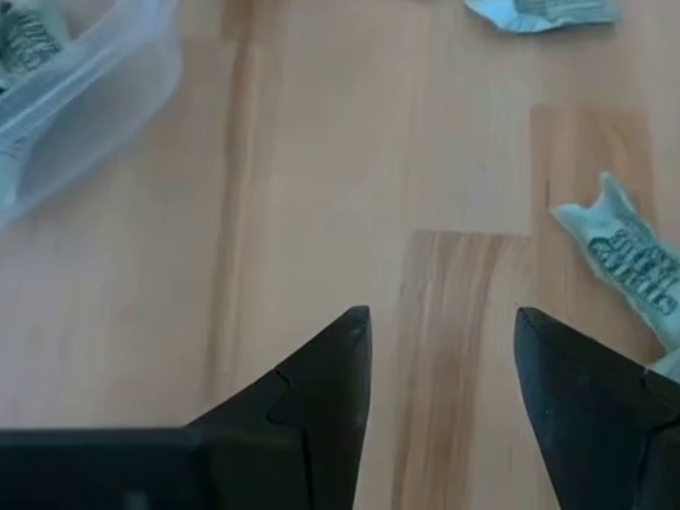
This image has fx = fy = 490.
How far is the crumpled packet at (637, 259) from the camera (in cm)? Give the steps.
True size ≈ 2.1 cm
Edge pixels: (610, 284), (659, 239)
Apparent size = √((659 - 610)² + (284 - 239)²) = 67 px
Depth = focal length · true size / apparent size = 490 · 2.1 / 67 = 15.4 cm
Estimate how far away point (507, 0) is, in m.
0.171
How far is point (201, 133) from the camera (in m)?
0.160
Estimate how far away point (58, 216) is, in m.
0.151
